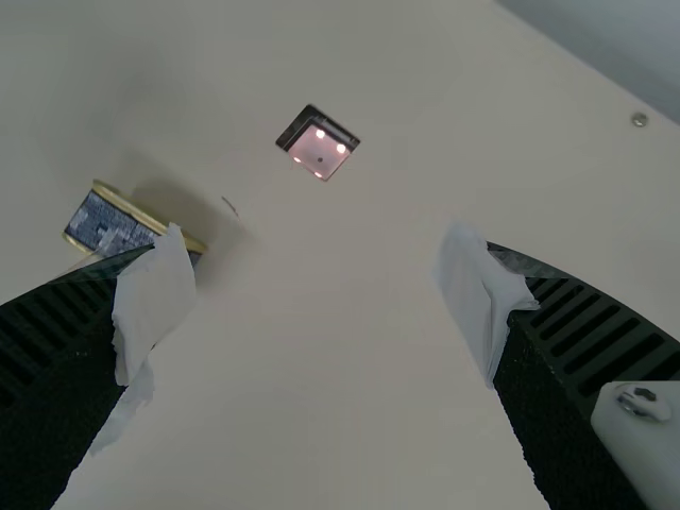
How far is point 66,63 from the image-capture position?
38.9 centimetres

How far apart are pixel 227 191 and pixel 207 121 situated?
0.230ft

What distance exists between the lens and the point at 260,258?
0.361m

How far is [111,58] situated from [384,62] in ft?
0.845

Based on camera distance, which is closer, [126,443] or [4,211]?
[126,443]

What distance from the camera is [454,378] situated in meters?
0.345

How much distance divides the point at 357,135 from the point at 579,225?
0.213 m

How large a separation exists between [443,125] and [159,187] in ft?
0.859

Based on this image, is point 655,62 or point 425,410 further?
point 655,62

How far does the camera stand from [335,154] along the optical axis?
376mm

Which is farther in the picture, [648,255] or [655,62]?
[655,62]

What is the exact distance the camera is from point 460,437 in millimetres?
338

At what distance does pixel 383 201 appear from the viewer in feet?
1.212

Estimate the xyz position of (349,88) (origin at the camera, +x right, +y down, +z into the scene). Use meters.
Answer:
(0.008, -0.154, 0.386)

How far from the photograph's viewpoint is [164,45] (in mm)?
391

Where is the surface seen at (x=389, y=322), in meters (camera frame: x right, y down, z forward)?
(0.041, 0.058, 0.353)

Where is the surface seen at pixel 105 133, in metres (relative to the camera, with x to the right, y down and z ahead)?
(-0.215, -0.110, 0.378)

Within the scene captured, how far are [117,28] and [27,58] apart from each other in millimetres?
88

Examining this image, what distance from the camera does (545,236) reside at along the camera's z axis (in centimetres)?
36.4

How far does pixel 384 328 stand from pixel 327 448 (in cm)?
10.7

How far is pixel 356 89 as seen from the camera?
386mm
